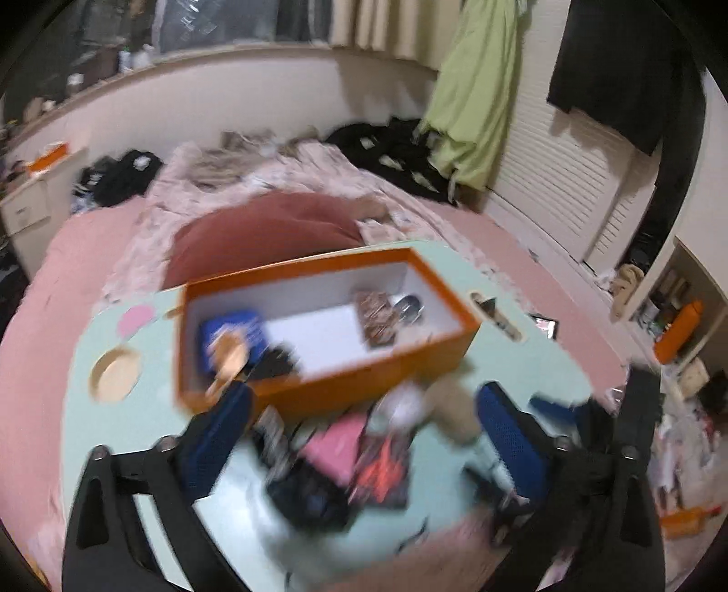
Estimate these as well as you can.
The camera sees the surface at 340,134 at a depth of 109.4 cm.
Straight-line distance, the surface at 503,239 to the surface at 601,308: 43.2 cm.
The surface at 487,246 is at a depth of 82.9 cm.
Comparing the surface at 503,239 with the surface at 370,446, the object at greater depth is the surface at 503,239.
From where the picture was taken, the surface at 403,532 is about 14.7 cm away.
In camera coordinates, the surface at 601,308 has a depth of 63.4 cm.
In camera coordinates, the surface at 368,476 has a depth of 15.6 cm.
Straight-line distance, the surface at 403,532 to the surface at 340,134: 133.5 cm.
